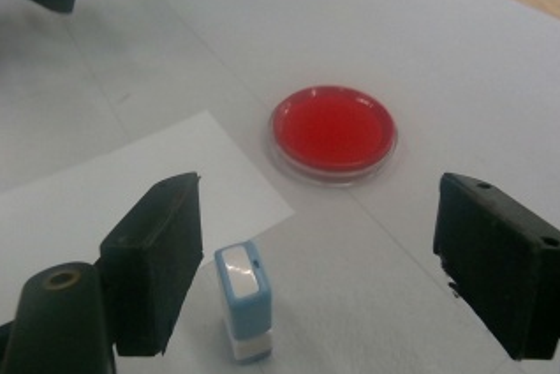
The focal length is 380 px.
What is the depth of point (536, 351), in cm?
7.1
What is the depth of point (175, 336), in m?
0.170
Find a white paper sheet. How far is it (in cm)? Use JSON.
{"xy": [43, 224], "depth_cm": 20.7}
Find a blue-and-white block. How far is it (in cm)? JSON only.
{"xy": [245, 284], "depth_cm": 12.1}
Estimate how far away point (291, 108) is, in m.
0.250
